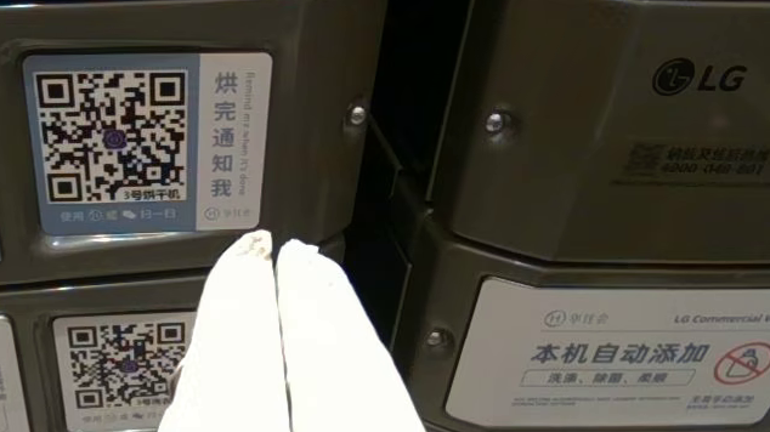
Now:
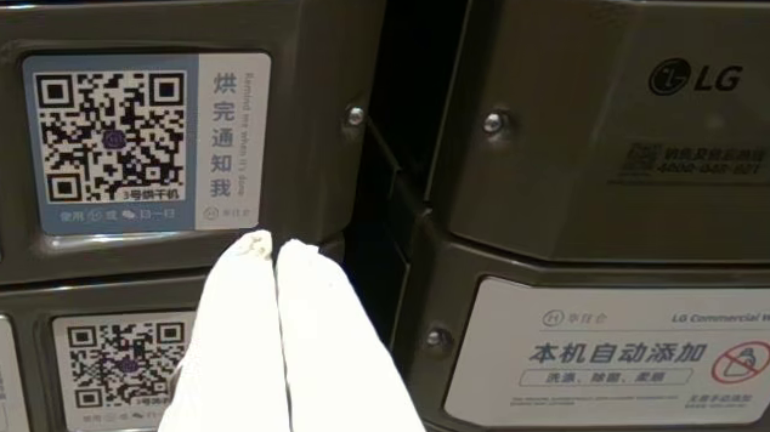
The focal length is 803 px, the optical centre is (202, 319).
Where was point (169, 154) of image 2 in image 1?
[170, 154]
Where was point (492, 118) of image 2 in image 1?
[494, 118]
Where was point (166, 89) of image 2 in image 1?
[167, 88]
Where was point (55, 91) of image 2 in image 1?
[55, 91]
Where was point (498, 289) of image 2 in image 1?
[500, 289]
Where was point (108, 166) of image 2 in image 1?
[109, 166]
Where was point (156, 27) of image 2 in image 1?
[156, 26]
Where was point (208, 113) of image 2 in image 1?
[209, 113]
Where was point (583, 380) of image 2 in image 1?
[585, 380]
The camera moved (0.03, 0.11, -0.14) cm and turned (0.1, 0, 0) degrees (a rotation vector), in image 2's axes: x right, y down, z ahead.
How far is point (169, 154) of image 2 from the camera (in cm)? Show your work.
Match in image 1: (170, 154)
Lens distortion: small
Without the rotation = (170, 154) rotated by (-0.1, 0, 0) degrees = (170, 155)
Shift in x = 170 - 169 = 1 px, too small to triangulate
Estimated depth ≈ 34.7 cm
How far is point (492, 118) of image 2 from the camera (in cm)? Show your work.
Match in image 1: (494, 118)
Lens distortion: small
Without the rotation = (494, 118) rotated by (-0.1, 0, 0) degrees = (494, 119)
Shift in x = 494 - 492 = 2 px, too small to triangulate
Estimated depth ≈ 37.1 cm
